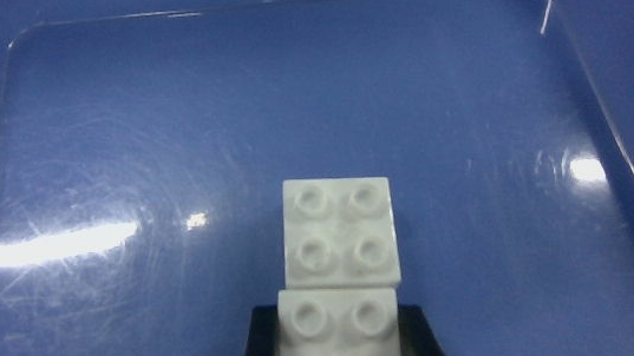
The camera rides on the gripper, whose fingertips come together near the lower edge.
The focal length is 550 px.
Quick sanity check: is the blocks at (339, 320) closer than 0.04 metres to the end effector tips? Return JSON.
=> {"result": true}
